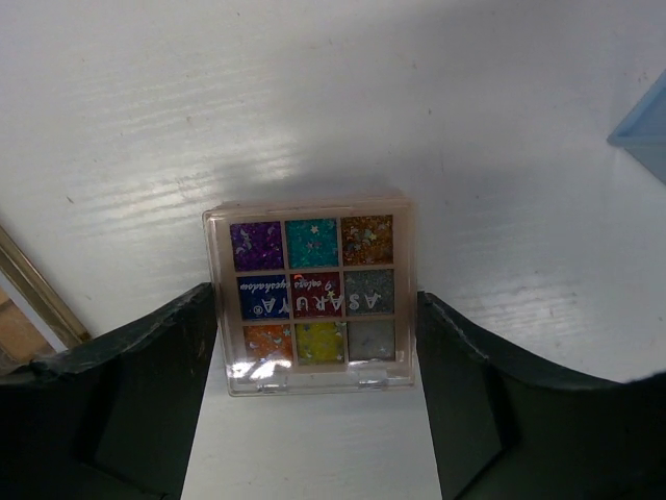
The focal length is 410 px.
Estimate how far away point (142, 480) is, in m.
0.090
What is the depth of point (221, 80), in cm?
13.4
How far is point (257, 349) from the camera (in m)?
0.149
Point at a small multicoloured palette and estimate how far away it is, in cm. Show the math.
Pixel: (313, 280)
Edges: (217, 301), (414, 291)
Size in the image = sqrt((414 - 217)^2 + (301 - 291)^2) = 197 px
True size ≈ 6.9 cm
Distance = focal length * true size / size in the image = 410 * 6.9 / 197 = 14.4 cm
